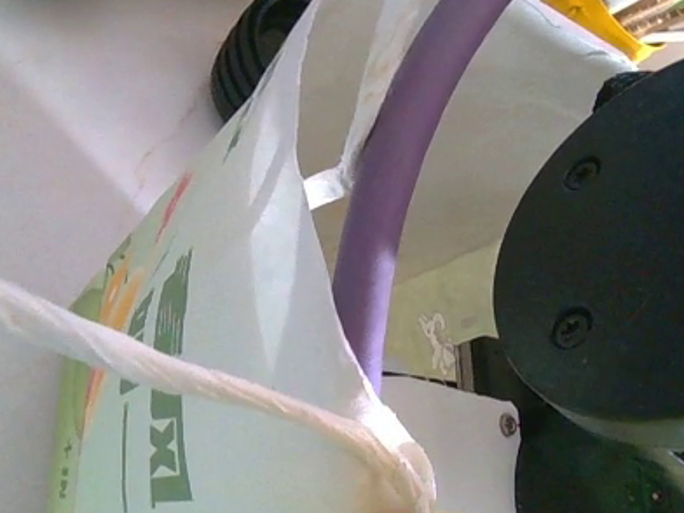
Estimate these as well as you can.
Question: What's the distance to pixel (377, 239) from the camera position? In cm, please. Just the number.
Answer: 10.8

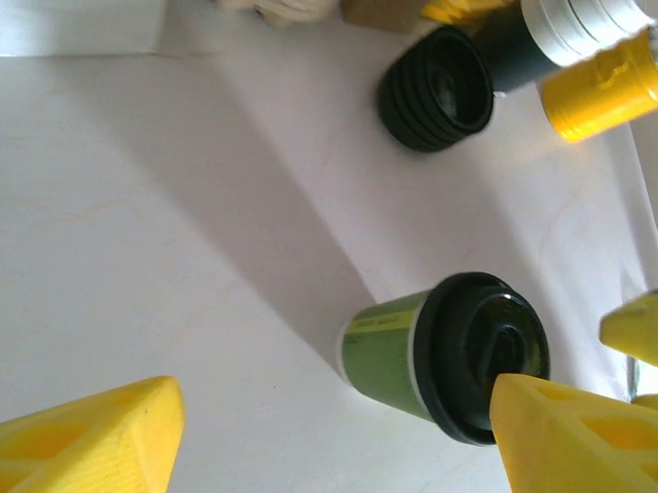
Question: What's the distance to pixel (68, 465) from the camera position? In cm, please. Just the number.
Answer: 5.8

